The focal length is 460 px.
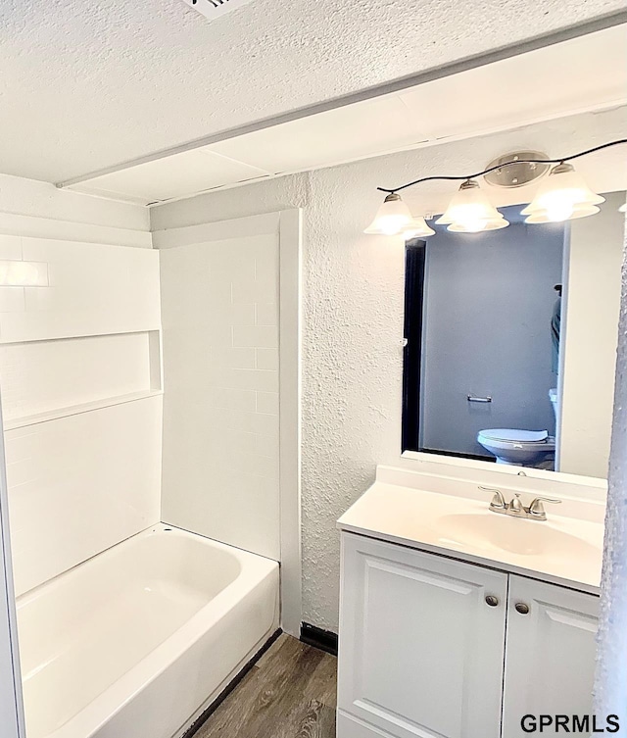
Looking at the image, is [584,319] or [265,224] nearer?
[584,319]

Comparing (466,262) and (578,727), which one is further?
(466,262)

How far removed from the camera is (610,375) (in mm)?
1569

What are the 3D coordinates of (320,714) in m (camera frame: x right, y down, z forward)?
(0.03, 1.39, 1.86)

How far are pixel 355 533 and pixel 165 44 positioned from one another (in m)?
1.49

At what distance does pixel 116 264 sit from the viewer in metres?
2.32

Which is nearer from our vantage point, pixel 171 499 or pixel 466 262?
pixel 466 262

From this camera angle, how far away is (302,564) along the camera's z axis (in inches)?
88.0

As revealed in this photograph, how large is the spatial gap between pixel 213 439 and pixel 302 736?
1317 mm

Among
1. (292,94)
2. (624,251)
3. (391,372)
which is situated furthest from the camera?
(391,372)

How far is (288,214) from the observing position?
2.07 m

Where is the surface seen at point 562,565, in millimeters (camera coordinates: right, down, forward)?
(718, 565, 1339)

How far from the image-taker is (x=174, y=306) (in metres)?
2.51

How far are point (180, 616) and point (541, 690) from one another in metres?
1.64

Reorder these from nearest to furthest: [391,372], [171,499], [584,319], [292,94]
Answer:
[292,94] < [584,319] < [391,372] < [171,499]

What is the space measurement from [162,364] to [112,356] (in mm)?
268

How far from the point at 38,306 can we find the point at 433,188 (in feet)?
5.66

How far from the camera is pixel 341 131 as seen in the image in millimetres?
1567

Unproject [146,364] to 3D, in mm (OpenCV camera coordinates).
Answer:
(-946, -28, 2631)

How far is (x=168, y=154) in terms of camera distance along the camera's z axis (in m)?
1.74

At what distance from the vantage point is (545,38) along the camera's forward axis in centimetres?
105

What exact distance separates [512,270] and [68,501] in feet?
7.19

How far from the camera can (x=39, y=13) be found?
0.93m
